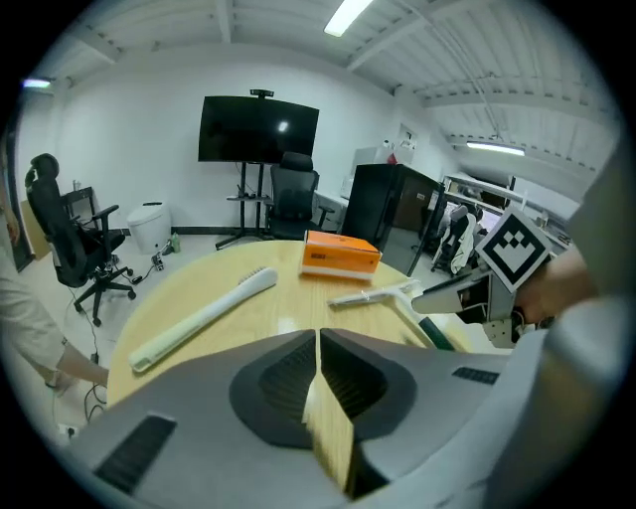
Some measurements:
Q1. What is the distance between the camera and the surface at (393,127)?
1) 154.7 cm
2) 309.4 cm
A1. 2) 309.4 cm

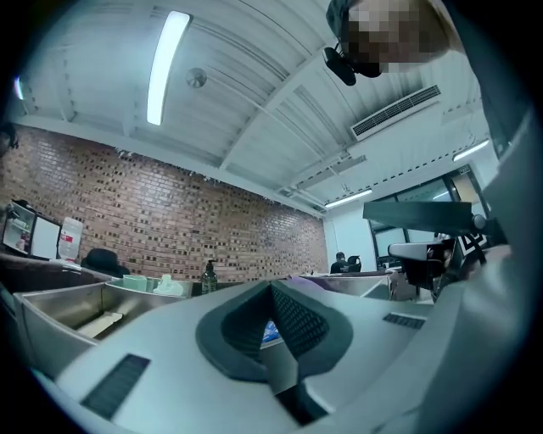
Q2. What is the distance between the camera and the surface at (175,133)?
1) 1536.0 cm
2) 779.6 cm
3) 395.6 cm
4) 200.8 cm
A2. 4) 200.8 cm

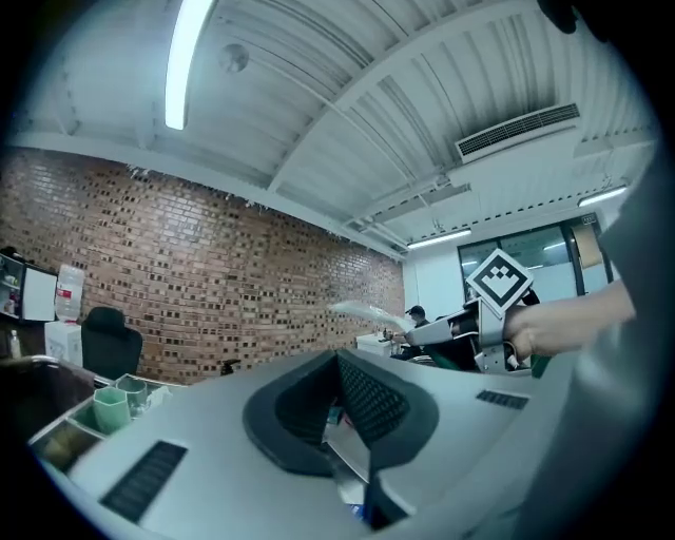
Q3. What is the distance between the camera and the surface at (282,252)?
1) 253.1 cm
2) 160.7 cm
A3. 1) 253.1 cm

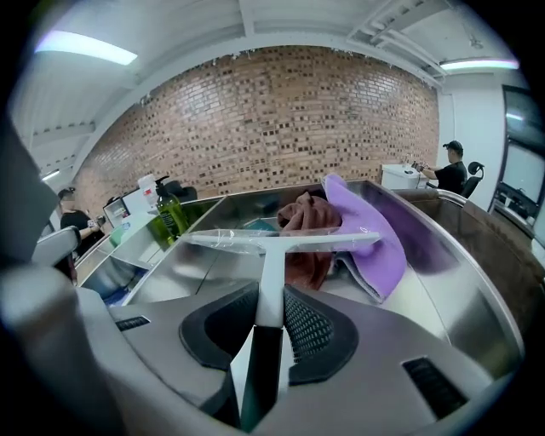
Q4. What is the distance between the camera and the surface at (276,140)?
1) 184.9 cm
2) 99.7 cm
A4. 1) 184.9 cm

